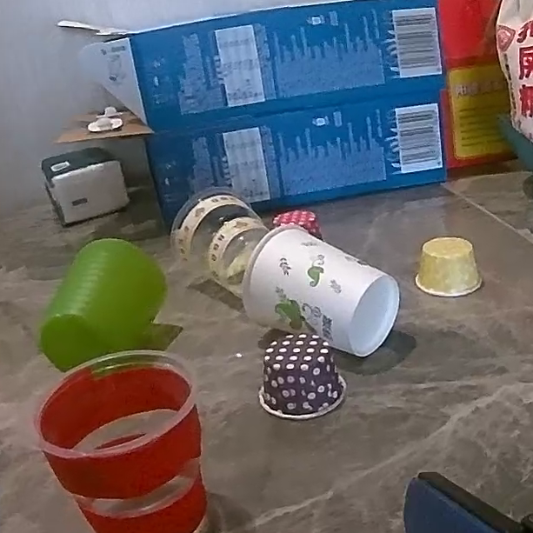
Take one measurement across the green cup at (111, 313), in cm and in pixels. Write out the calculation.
Actual size ~ 7.2 cm
Edge pixels: (57, 287), (152, 334)
Size in the image = sqrt((152 - 57)**2 + (334 - 287)**2) = 106 px
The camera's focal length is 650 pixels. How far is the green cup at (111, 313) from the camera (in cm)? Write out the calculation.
Distance from the camera = focal length * actual size / size in the image = 650 * 7.2 / 106 = 44.2 cm
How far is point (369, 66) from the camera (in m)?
0.592
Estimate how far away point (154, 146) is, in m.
0.620
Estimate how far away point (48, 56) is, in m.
0.806
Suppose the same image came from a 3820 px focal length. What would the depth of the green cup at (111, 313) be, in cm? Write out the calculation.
Distance from the camera = focal length * actual size / size in the image = 3820 * 7.2 / 106 = 259.5 cm
